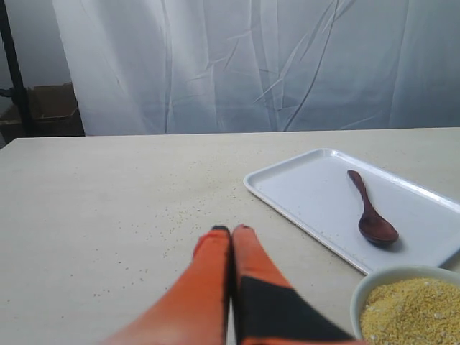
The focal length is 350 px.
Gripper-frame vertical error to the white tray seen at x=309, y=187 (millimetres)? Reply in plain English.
The gripper should go 159mm down.

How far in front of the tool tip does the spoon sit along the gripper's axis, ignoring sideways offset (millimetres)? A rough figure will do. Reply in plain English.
264mm in the pointing direction.

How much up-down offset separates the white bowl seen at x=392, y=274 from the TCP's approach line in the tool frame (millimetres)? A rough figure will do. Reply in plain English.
Move 144mm down.

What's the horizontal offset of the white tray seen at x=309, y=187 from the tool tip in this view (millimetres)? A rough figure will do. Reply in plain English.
120mm to the right, approximately.

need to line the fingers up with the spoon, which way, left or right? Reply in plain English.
Right, I think.

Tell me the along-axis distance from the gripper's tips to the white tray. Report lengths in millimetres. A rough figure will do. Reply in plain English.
About 383mm, forward only.

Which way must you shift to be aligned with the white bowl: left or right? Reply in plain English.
Right, that's it.

